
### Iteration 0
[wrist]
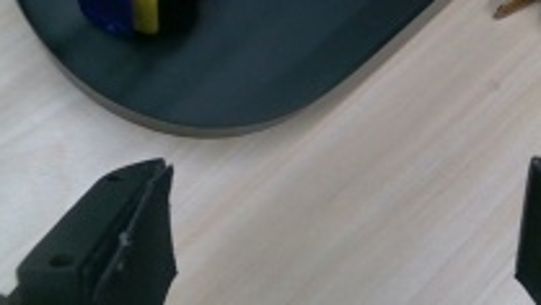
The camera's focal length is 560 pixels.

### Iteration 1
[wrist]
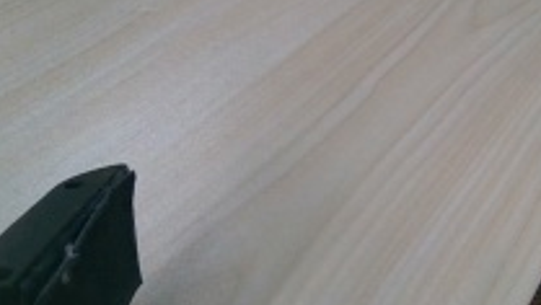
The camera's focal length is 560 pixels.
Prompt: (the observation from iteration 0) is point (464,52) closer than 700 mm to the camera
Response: Yes.

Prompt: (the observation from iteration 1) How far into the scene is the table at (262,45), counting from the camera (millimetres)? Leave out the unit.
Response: 184

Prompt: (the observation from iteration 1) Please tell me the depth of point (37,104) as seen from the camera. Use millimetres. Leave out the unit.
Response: 150

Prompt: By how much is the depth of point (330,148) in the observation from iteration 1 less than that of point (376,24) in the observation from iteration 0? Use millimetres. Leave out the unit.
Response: 83

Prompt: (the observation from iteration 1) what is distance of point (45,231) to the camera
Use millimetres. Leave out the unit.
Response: 78

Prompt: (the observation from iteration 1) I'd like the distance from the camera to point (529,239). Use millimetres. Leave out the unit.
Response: 180

